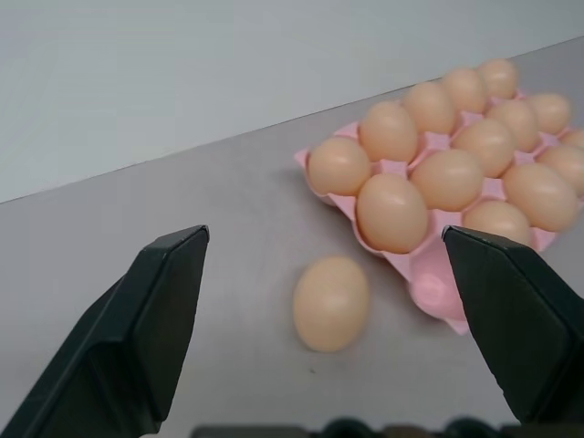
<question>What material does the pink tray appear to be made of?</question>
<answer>Apparently plastic</answer>
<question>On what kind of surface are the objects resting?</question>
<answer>A plain grey, flat surface</answer>
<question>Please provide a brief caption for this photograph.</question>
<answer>Robot gripper above an egg beside a pink tray</answer>
<question>Need depth of the loose egg seen at (330, 303) from the camera. Answer in centimeters.</question>
<answer>~16.4 cm.</answer>
<question>Does pixel (538, 207) lie farther from the camera than pixel (276, 368)? Yes or no?</question>
<answer>Yes.</answer>
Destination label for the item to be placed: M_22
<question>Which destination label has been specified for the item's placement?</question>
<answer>The specified destination label is M_22.</answer>
